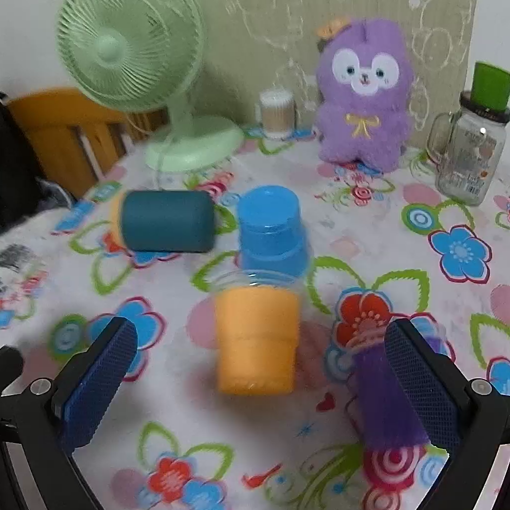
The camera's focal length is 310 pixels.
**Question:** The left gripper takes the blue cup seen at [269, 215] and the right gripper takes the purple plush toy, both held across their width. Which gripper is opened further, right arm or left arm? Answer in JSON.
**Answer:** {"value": "right arm"}

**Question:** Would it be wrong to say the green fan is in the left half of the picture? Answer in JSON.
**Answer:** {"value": "no"}

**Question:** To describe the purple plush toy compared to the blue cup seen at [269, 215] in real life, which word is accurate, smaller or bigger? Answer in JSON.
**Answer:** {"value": "bigger"}

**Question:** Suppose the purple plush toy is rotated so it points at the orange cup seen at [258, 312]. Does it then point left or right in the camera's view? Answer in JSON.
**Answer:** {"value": "left"}

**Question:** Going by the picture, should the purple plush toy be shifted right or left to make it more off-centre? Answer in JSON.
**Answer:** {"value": "right"}

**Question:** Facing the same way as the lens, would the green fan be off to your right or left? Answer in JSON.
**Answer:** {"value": "left"}

